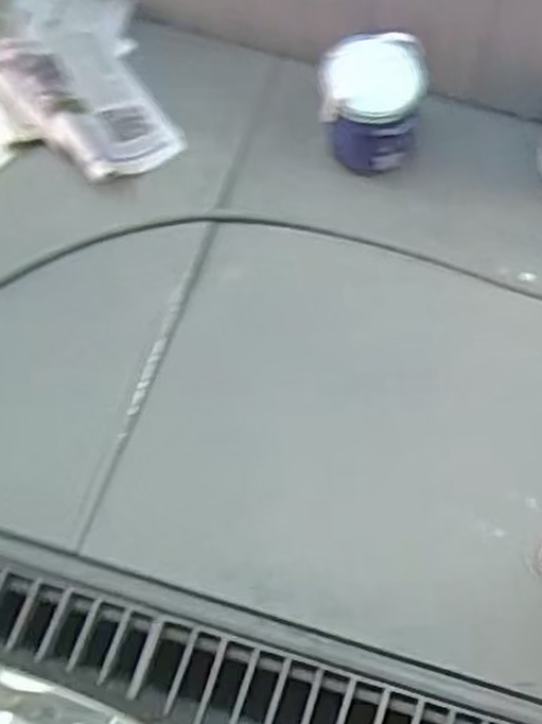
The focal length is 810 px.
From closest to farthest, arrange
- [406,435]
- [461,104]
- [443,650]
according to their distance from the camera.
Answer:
1. [443,650]
2. [406,435]
3. [461,104]

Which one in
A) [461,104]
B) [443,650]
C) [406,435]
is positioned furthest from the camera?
[461,104]

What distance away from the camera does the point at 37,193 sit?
1.328 meters

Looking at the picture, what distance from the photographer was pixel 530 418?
1.174m

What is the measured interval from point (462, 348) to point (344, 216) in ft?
0.923

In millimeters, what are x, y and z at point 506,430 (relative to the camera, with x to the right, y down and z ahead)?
(350, 101, 1173)

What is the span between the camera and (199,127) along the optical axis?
1.424 m

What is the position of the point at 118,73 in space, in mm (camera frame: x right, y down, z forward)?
(-245, -469, 1395)

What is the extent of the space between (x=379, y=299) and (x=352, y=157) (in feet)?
0.740

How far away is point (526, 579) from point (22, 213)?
3.088 feet

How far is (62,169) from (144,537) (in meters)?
0.595

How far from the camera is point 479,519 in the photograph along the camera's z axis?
3.648ft

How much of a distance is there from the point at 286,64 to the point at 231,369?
22.68 inches

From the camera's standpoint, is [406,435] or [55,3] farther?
[55,3]

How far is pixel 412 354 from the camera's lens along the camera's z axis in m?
1.217

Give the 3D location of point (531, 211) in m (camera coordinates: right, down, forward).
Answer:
(0.412, -0.237, 1.262)

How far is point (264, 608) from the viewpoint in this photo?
1.089m

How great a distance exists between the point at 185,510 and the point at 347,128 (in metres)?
0.600

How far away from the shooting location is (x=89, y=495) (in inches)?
45.45

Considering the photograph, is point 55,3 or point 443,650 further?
point 55,3

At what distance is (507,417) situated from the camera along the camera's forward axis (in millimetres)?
1180

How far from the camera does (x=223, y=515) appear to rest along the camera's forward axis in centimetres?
113.8

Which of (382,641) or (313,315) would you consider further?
(313,315)
